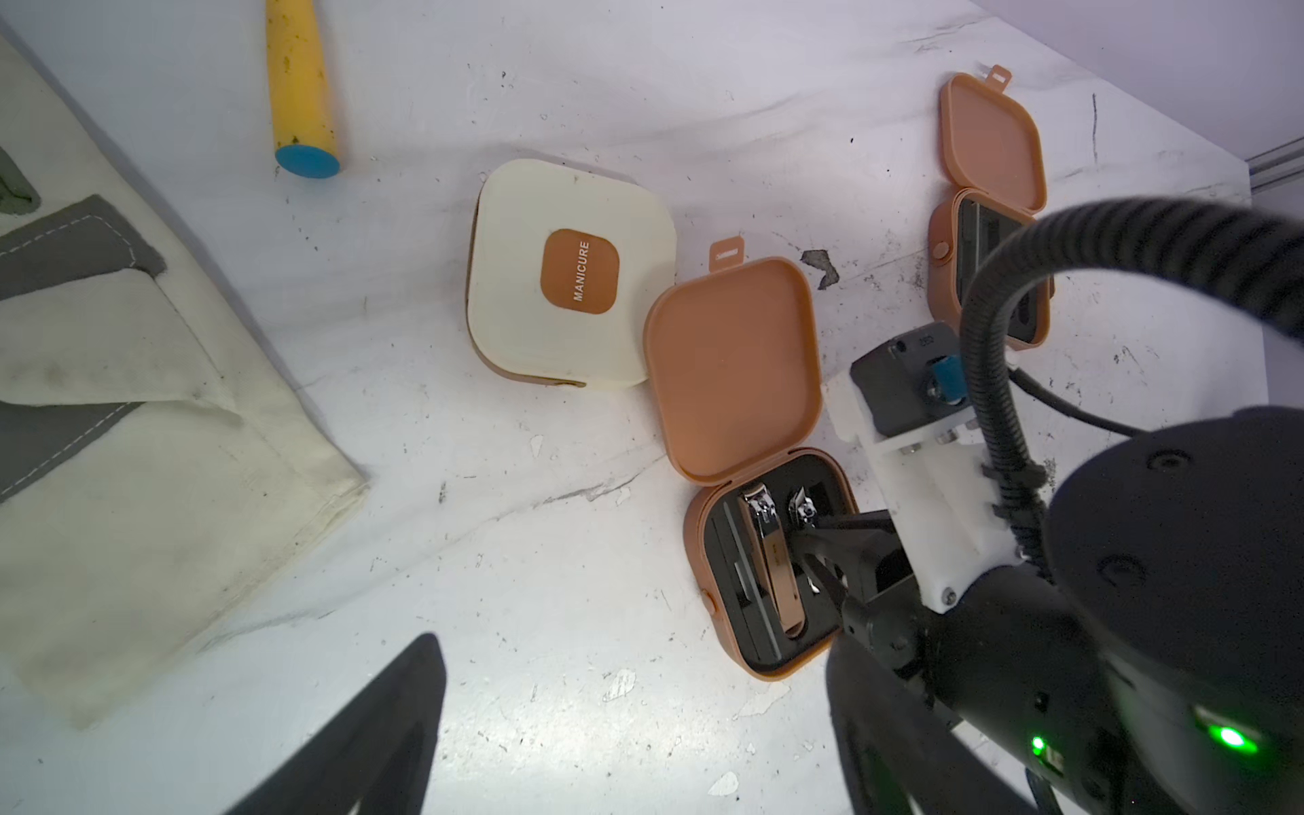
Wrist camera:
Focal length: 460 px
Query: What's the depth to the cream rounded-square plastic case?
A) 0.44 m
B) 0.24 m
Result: B)
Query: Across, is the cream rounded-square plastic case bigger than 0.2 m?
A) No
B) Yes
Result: A)
